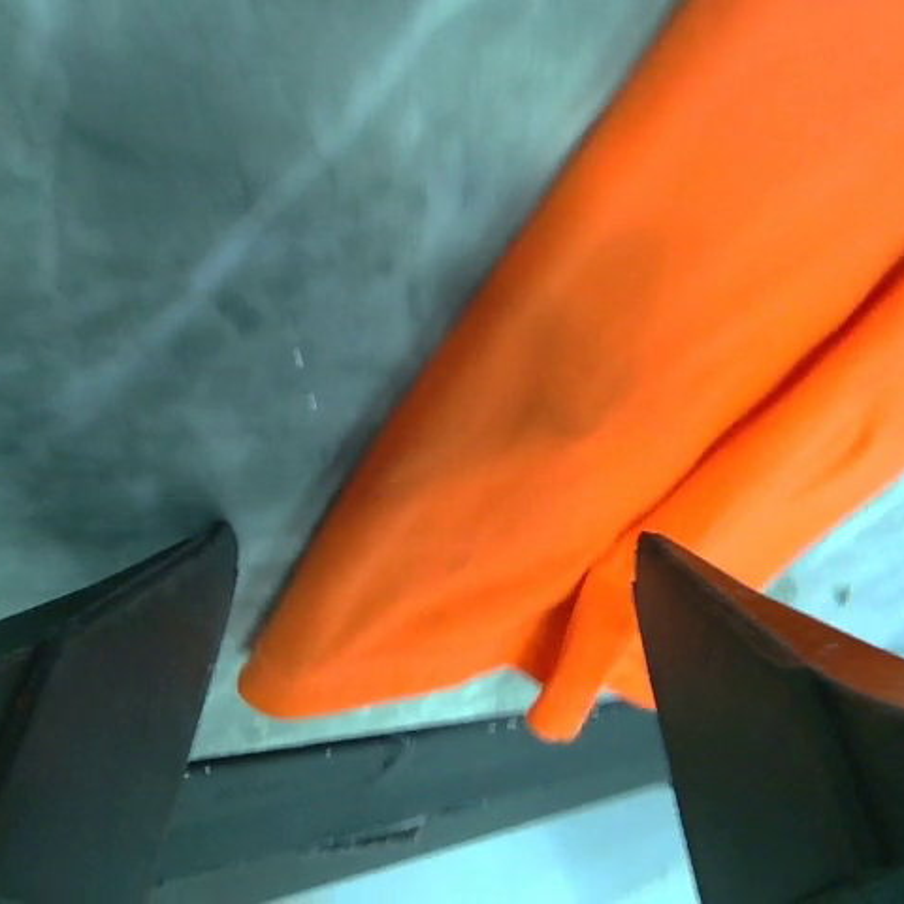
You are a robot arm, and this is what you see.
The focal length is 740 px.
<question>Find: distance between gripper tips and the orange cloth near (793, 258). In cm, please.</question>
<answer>9.9 cm</answer>
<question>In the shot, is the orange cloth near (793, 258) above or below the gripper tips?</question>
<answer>above</answer>
